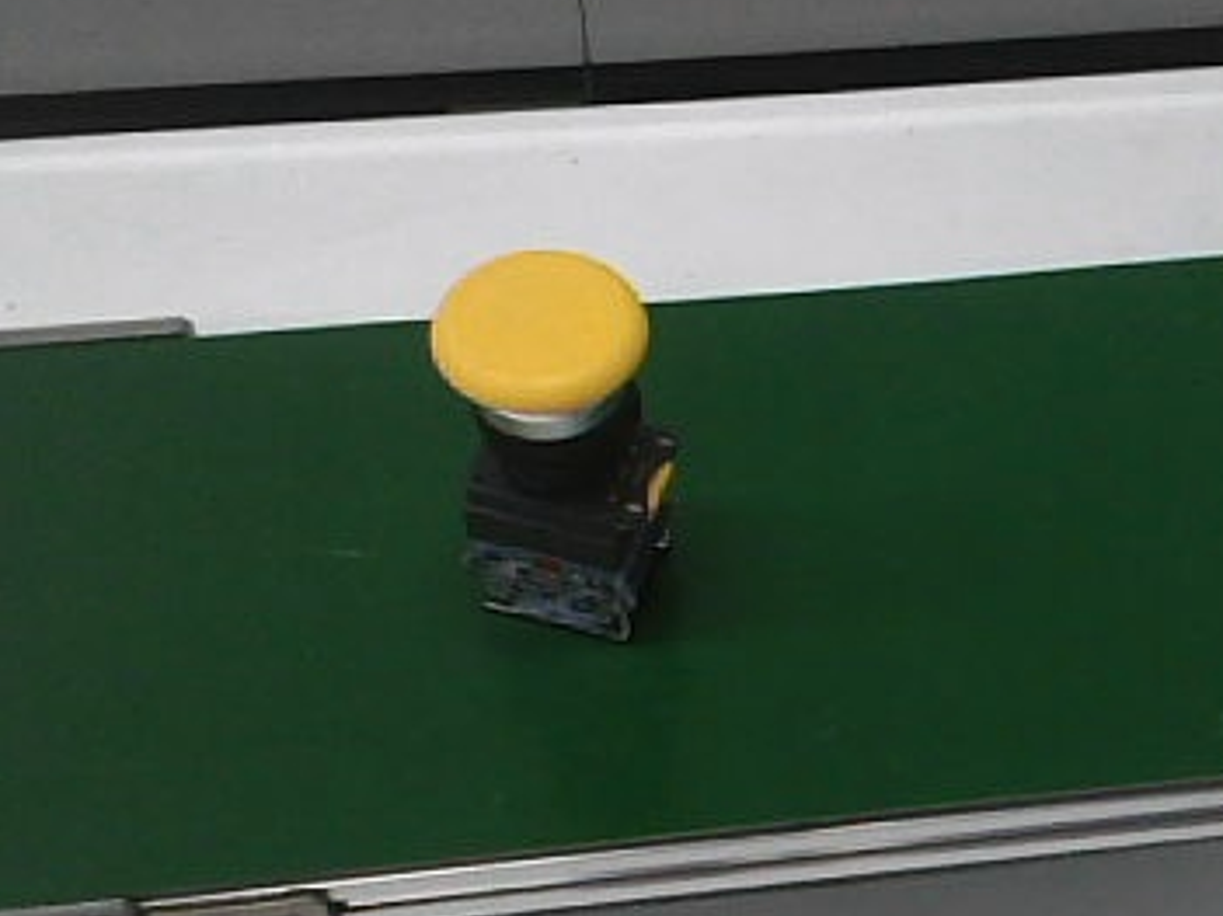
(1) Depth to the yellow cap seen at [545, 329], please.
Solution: 301 millimeters
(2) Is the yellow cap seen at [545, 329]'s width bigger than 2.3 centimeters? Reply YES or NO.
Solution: YES
